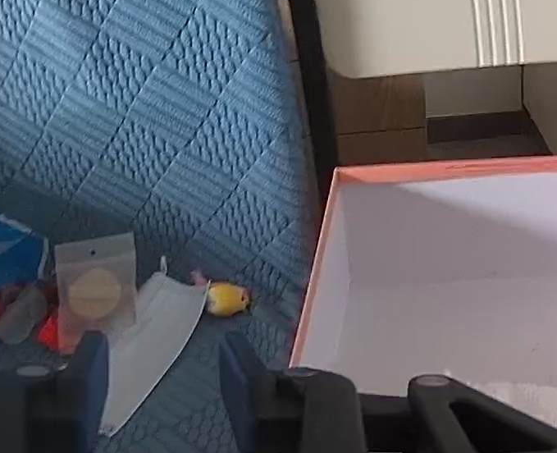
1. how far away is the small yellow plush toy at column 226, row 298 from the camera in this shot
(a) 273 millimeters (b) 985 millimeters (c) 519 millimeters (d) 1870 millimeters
c
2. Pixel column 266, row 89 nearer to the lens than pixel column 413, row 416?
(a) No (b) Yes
a
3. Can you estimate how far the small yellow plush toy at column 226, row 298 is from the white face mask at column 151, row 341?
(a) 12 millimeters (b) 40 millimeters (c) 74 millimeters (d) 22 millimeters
c
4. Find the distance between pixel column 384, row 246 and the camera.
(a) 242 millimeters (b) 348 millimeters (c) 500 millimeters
c
